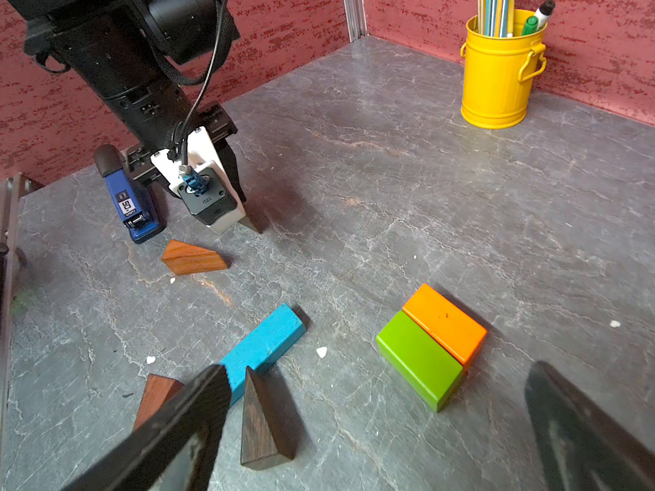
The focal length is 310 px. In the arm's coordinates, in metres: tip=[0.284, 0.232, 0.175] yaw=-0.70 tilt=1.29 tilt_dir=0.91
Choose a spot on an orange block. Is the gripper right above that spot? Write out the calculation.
Orange block: pixel (446, 323)
Going straight down, the gripper lands at: (405, 482)
Error right in the image ≈ 0.040 m
Error up in the image ≈ 0.083 m
Image right, in the arm's axes = (cos(yaw), sin(yaw)) = (cos(-0.70), sin(-0.70)) = (0.765, -0.644)
Image up, in the arm's axes = (-sin(yaw), cos(yaw)) = (0.644, 0.765)
Move = error right × image right + error up × image up = 0.040 × (0.765, -0.644) + 0.083 × (0.644, 0.765) = (0.084, 0.038) m
Target = tip + move = (0.284, 0.232) + (0.084, 0.038) = (0.368, 0.270) m
Distance to move = √(0.084² + 0.038²) = 0.092 m
Lined up (within 0.02 m)? 0.092 ≥ 0.02, so no
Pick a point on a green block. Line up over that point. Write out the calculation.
Green block: pixel (412, 351)
Going straight down, the gripper lands at: (405, 482)
Error right in the image ≈ 0.012 m
Error up in the image ≈ 0.065 m
Image right, in the arm's axes = (cos(yaw), sin(yaw)) = (cos(-0.70), sin(-0.70)) = (0.765, -0.644)
Image up, in the arm's axes = (-sin(yaw), cos(yaw)) = (0.644, 0.765)
Move = error right × image right + error up × image up = 0.012 × (0.765, -0.644) + 0.065 × (0.644, 0.765) = (0.051, 0.042) m
Target = tip + move = (0.284, 0.232) + (0.051, 0.042) = (0.335, 0.274) m
Distance to move = √(0.051² + 0.042²) = 0.066 m
Lined up before moving (within 0.02 m)? 0.066 ≥ 0.02, so no
